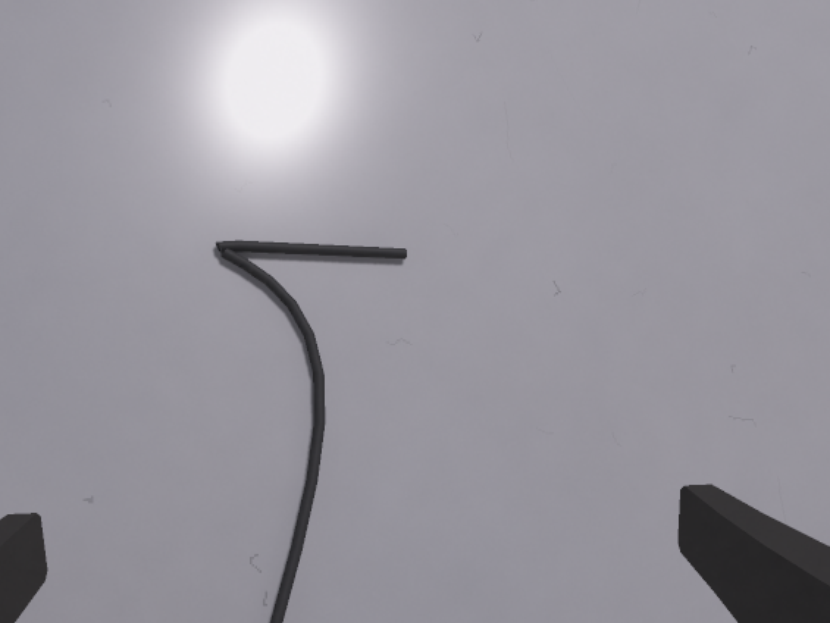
So is point (325, 467) closer to the fingertips, or point (588, 306)?
point (325, 467)

up or down in the picture so the gripper points at point (720, 247)
up

Which way is point (720, 247), left or right of the gripper jaws?
right

How far forward along the approach axis does point (720, 247) sit relative to the gripper's fingertips?
16.7 cm

